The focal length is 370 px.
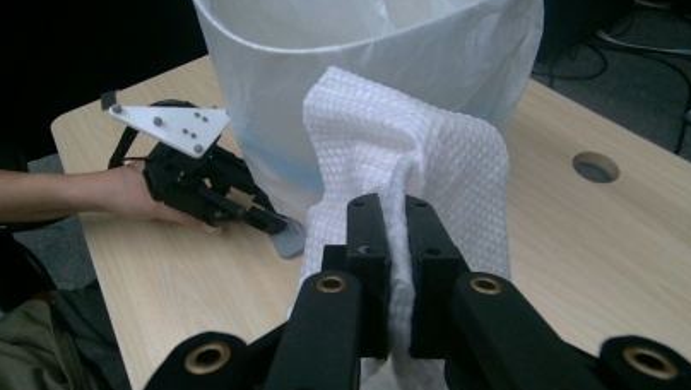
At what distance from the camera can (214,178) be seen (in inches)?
14.71

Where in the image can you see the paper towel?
(414, 171)

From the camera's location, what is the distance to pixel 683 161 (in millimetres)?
420

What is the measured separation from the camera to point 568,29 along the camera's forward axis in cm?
163.5

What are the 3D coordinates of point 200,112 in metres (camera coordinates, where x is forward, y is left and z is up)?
(0.311, 0.121, 0.069)

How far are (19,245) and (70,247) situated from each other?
0.789 metres

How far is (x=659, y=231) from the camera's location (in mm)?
367

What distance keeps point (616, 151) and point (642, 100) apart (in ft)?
4.649

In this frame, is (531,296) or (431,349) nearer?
(431,349)

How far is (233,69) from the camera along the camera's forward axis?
20.7cm

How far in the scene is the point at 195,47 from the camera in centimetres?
126.0

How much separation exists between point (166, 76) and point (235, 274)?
399 millimetres

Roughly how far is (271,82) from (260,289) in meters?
0.230

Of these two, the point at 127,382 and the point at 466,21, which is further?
the point at 127,382

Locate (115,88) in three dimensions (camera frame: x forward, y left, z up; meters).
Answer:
(1.194, 0.741, 0.344)

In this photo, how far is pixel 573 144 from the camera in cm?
44.9

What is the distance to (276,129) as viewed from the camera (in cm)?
22.3

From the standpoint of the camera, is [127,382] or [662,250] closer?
[662,250]
